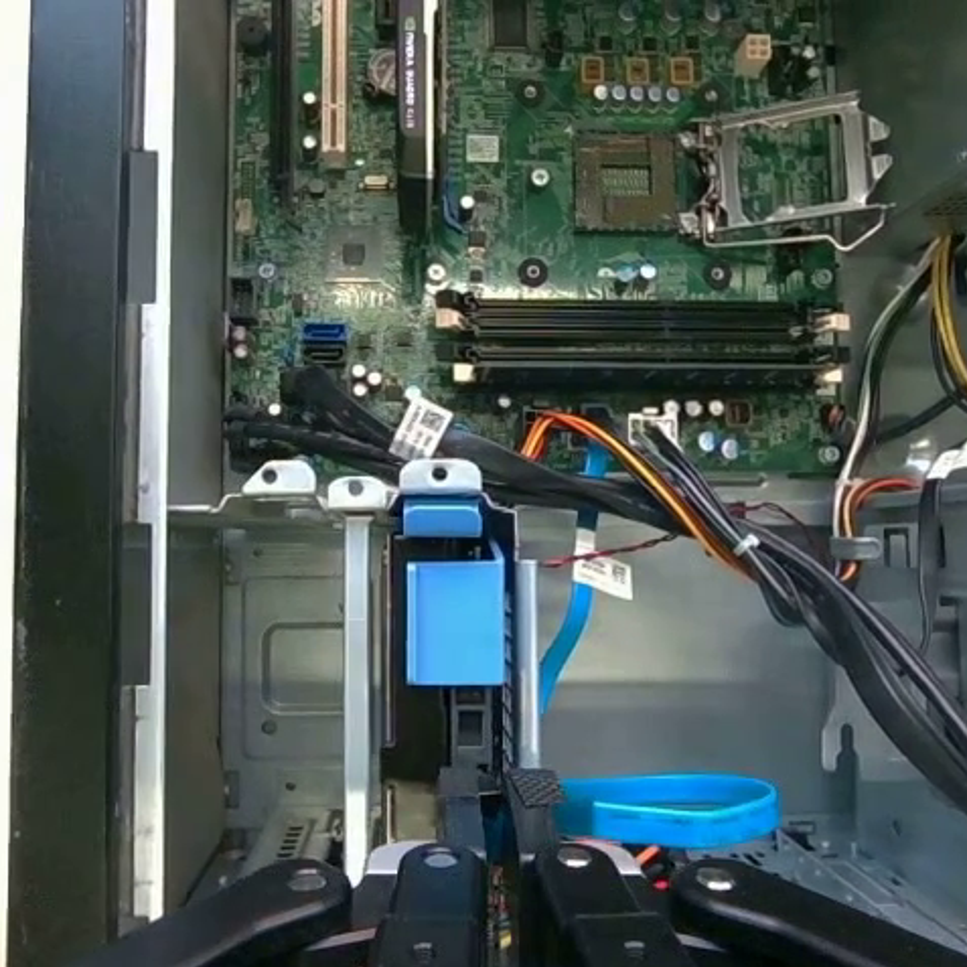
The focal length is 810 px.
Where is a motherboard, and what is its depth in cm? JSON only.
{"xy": [471, 181], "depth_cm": 32.5}
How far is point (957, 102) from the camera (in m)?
0.268
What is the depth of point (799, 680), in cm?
33.5
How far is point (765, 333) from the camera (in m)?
0.317
